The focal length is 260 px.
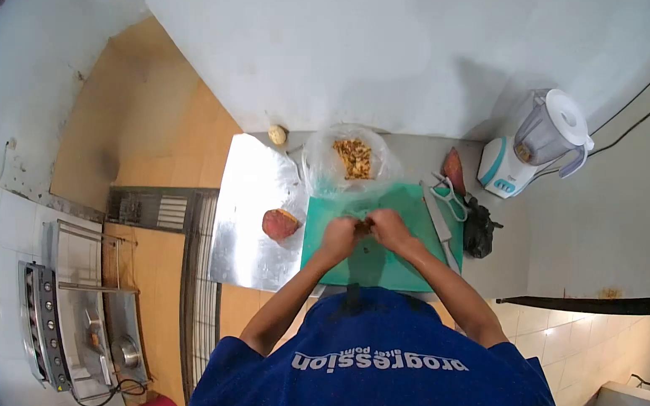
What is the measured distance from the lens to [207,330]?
1444 mm

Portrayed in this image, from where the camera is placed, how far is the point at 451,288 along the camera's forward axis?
438mm

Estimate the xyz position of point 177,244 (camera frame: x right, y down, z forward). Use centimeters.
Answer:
(-106.1, 29.4, 161.8)

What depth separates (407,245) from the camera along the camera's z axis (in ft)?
1.748

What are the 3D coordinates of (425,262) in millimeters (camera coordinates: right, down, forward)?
(209, 124, 497)

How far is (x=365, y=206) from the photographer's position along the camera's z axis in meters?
0.706

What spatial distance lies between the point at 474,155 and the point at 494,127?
0.393ft

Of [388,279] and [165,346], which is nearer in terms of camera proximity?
[388,279]

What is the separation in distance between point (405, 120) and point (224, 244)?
0.657 meters

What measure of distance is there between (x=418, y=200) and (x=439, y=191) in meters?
0.073

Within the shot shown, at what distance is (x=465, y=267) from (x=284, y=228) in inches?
24.74

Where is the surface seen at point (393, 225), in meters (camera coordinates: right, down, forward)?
(0.150, 0.049, 0.553)

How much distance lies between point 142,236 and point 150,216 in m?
0.205

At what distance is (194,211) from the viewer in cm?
168.6

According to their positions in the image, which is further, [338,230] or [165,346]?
[165,346]

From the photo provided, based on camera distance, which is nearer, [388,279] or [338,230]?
[338,230]

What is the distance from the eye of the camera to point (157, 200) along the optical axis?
1.901 m

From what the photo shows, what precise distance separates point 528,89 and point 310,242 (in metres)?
0.715

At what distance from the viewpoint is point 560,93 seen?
343 millimetres

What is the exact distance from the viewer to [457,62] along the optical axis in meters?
0.458

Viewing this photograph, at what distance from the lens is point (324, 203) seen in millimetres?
720
